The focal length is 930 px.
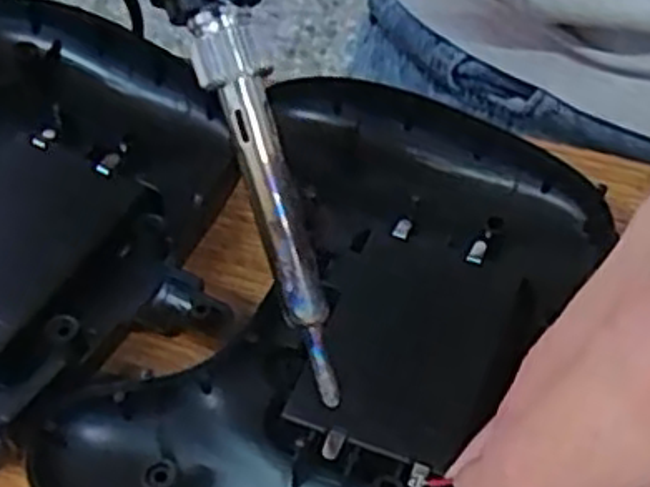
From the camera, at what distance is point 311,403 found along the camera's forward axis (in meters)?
0.181

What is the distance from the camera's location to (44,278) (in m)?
0.199

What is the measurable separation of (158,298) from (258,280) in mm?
26

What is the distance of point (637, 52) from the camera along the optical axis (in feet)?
0.956

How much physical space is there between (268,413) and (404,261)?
4.5cm

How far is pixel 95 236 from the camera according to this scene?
20.7cm

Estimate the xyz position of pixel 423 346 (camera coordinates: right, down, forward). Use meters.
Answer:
(0.021, 0.022, 0.191)

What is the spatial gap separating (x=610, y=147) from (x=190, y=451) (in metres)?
0.188

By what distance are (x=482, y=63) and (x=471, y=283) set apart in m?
0.142

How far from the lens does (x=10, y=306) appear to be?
0.637 ft

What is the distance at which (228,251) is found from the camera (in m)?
0.219

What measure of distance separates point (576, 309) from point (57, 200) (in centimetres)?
12.2

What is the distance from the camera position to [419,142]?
0.755 ft

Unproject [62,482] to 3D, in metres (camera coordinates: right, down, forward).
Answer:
(-0.047, 0.043, 0.171)

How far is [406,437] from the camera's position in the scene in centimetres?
17.7

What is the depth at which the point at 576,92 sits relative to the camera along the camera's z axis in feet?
0.990

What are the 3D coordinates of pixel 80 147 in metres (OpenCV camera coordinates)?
(-0.056, -0.022, 0.222)
